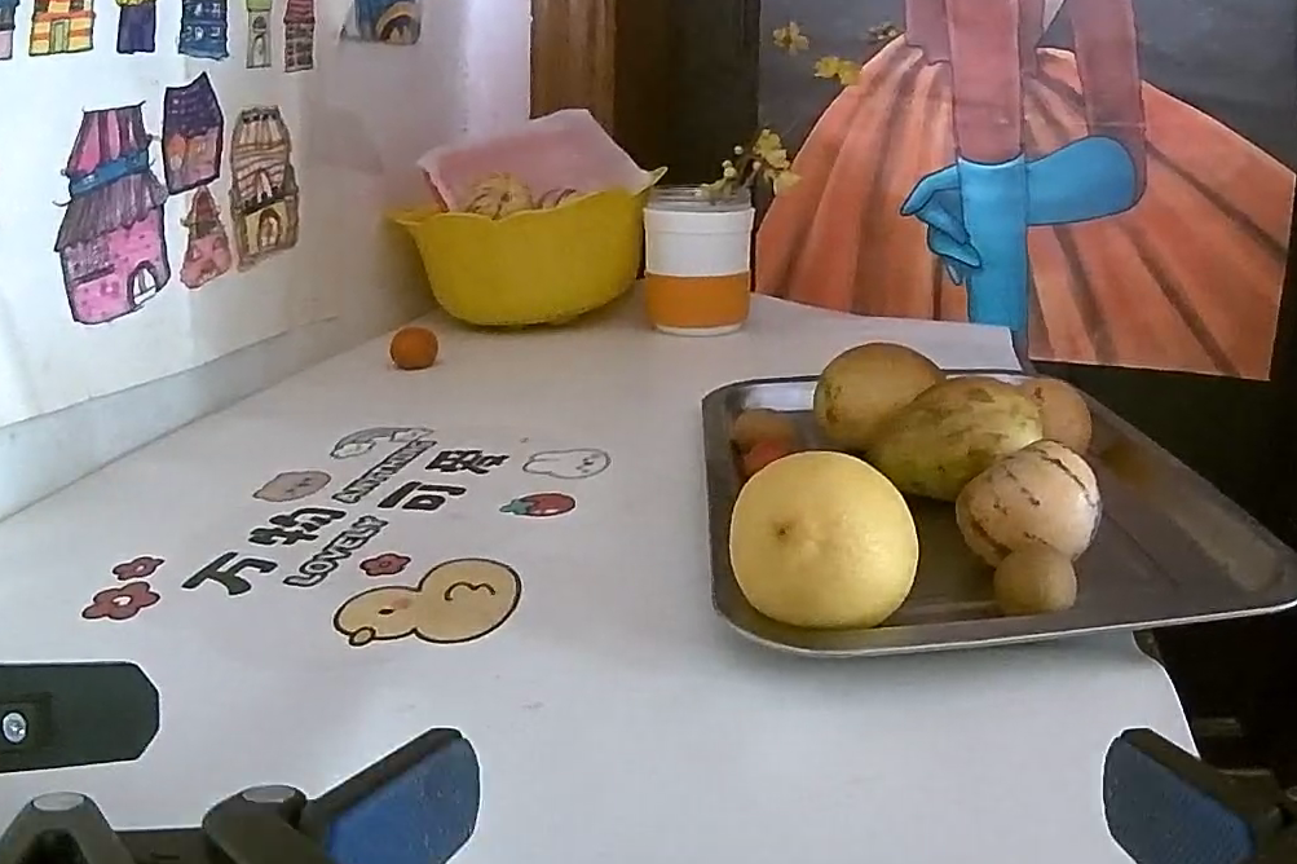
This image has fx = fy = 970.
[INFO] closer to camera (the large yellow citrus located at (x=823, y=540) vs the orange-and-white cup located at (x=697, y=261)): The large yellow citrus.
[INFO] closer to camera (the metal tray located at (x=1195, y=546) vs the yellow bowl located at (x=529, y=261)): The metal tray.
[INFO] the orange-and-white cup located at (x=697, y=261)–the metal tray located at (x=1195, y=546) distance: 17.2 in.
